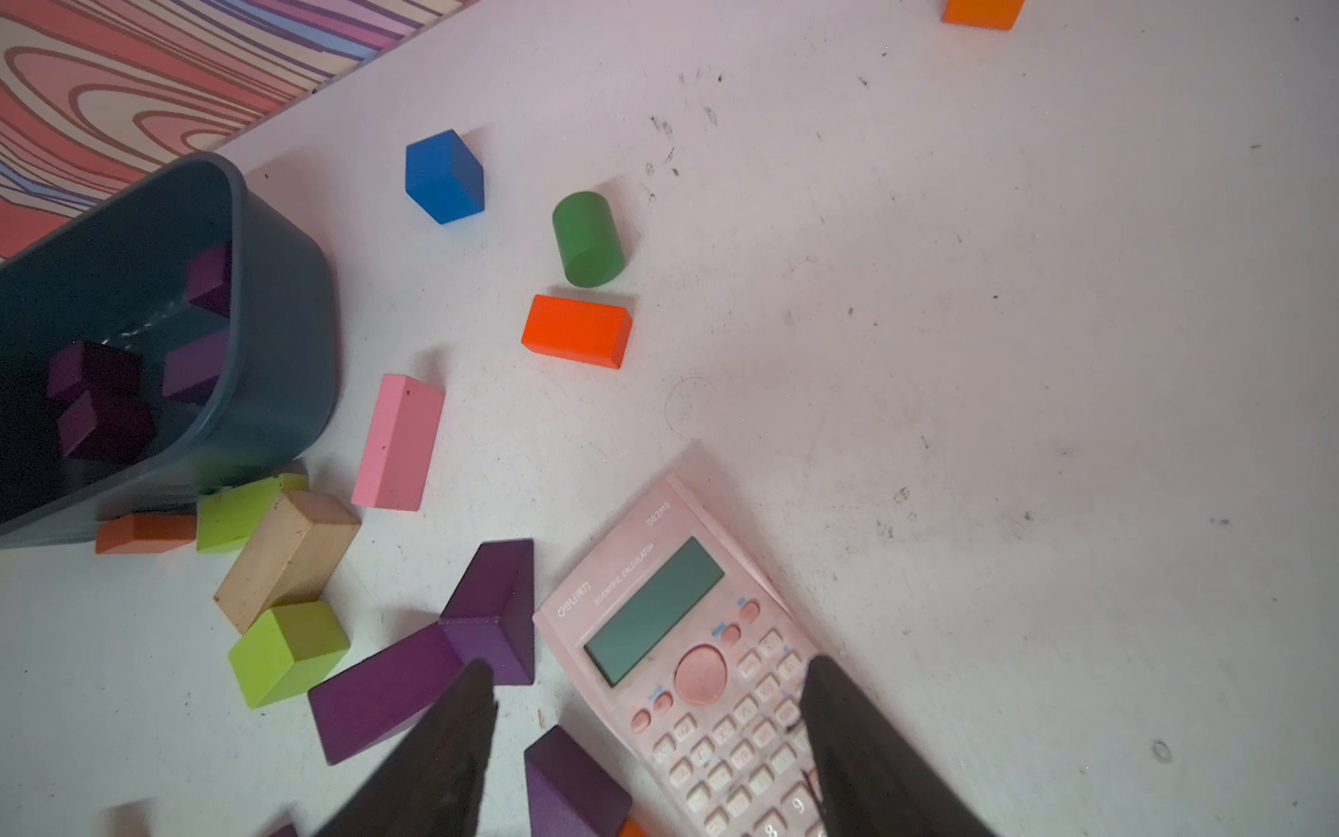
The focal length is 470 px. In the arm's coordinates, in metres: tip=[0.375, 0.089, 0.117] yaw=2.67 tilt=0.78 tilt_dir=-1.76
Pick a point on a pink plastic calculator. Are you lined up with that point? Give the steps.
Pink plastic calculator: at (651, 608)
Going straight down, the gripper lands at: (712, 629)
Gap right in the picture ≈ -0.025 m
Gap up in the picture ≈ 0.007 m
Picture right, in the arm's axes = (cos(yaw), sin(yaw)) = (cos(2.67), sin(2.67)) = (-0.891, 0.454)
Picture up, in the arm's axes = (-sin(yaw), cos(yaw)) = (-0.454, -0.891)
Move = gap right × picture right + gap up × picture up = -0.025 × (-0.891, 0.454) + 0.007 × (-0.454, -0.891) = (0.019, -0.018) m
Target = tip + move = (0.375, 0.089) + (0.019, -0.018) = (0.394, 0.071) m
Distance to move = √(0.019² + (-0.018)²) = 0.026 m
Lined up (within 0.02 m)? 0.026 ≥ 0.02, so no
